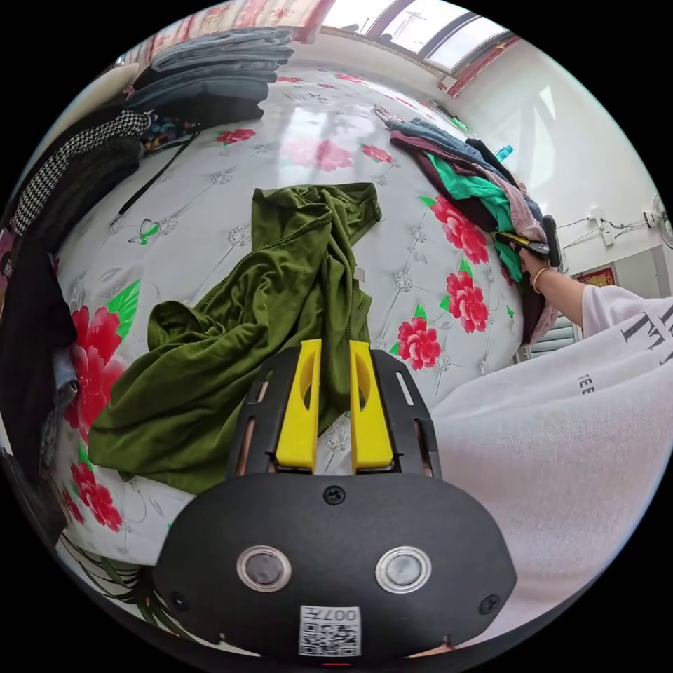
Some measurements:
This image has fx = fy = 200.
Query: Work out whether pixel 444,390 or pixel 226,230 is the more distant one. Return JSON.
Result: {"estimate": "pixel 444,390"}
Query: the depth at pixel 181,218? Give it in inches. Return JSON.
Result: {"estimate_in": 7.4}
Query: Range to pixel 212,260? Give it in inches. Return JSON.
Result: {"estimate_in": 7.8}
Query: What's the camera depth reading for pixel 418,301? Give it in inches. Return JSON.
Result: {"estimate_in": 11.3}
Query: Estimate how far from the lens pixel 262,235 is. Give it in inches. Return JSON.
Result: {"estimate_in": 8.6}
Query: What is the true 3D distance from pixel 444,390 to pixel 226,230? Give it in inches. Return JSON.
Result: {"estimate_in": 15.2}
